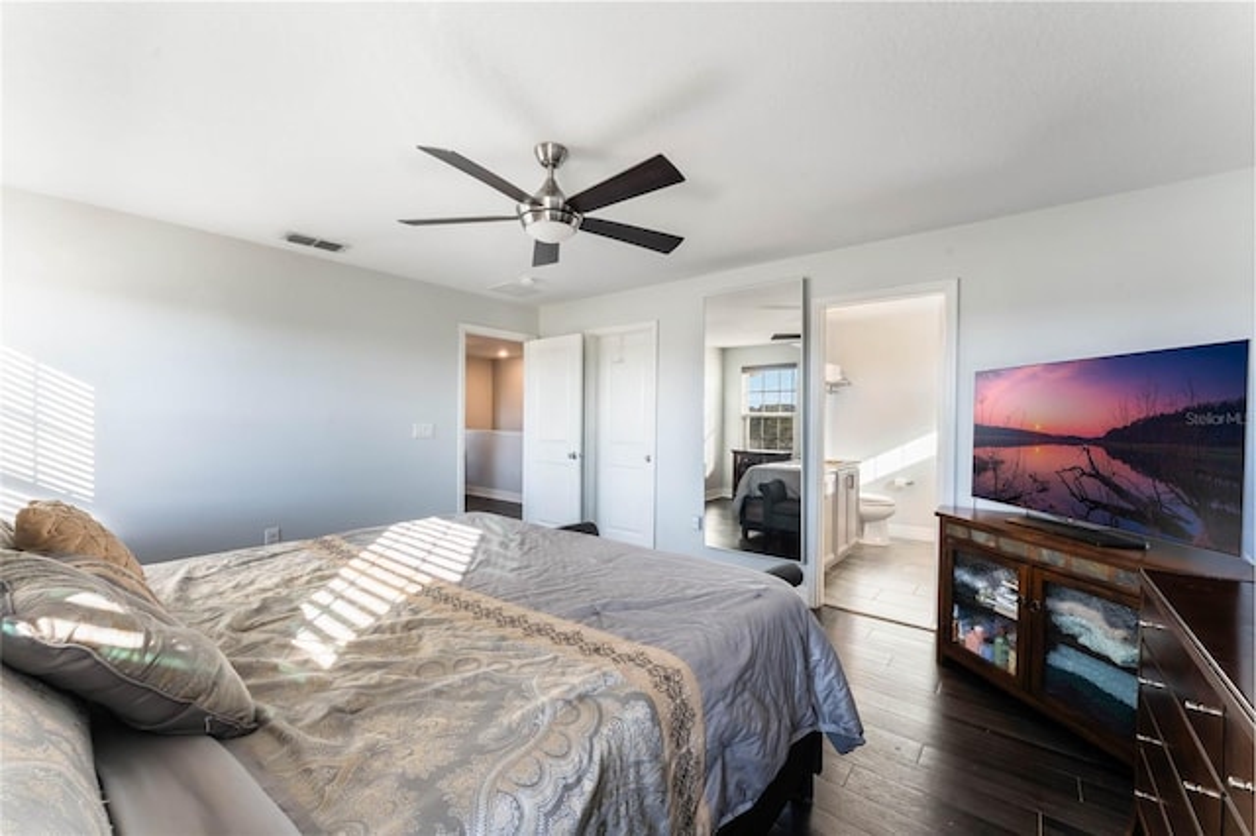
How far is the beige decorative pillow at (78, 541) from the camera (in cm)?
133.7
